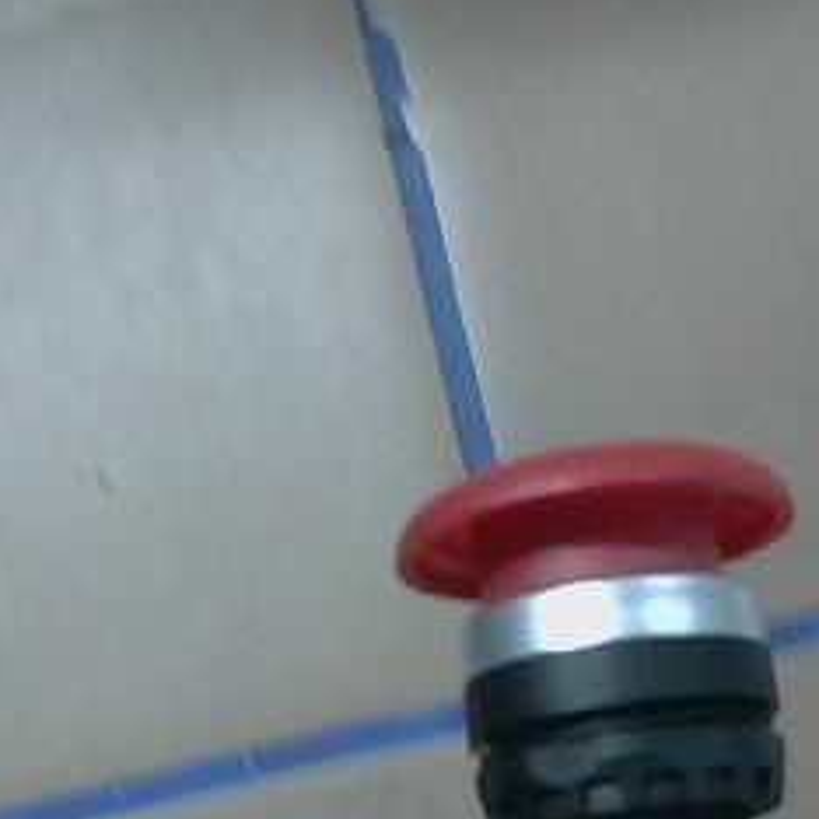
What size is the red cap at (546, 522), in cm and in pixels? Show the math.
True span ≈ 3.9 cm
Opposite edges: (401, 544), (785, 487)
Span in pixels = √((785 - 401)² + (544 - 487)²) = 388 px
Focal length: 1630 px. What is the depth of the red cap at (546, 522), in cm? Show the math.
Distance = focal length · true span / span in pixels = 1630 · 3.9 / 388 = 16.4 cm
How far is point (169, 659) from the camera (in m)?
0.472
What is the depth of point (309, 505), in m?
0.479
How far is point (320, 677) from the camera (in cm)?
47.0
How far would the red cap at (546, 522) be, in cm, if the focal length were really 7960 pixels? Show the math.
Distance = focal length · true span / span in pixels = 7960 · 3.9 / 388 = 80.0 cm
